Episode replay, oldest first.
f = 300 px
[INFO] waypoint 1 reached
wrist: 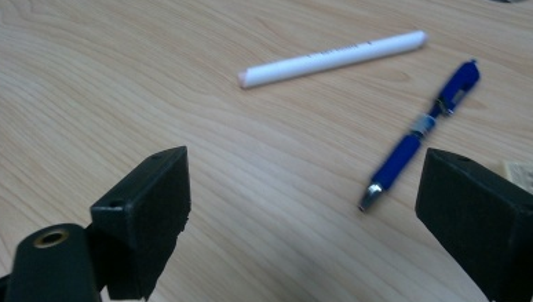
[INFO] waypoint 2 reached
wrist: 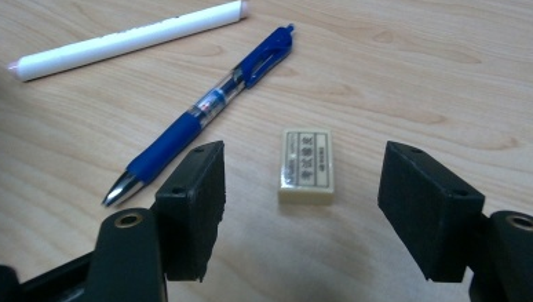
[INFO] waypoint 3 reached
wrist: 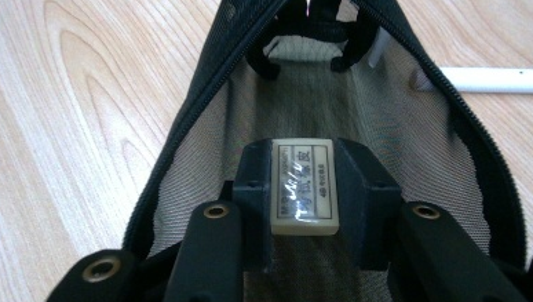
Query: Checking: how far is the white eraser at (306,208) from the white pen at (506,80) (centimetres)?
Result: Approximately 13.9 cm.
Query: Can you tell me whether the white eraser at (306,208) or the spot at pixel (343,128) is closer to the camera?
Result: The white eraser at (306,208), by the look of it.
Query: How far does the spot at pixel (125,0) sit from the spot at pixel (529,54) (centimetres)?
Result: Around 24.6 cm.
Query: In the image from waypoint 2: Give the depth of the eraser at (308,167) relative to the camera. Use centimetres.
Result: The eraser at (308,167) sits about 12.2 cm away.
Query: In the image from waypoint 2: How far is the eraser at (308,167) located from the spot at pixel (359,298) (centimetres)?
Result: Somewhere around 5.1 cm.
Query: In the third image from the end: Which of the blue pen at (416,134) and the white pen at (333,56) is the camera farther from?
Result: the white pen
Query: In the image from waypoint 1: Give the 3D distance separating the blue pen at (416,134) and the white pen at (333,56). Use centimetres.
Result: Close to 8.1 cm.
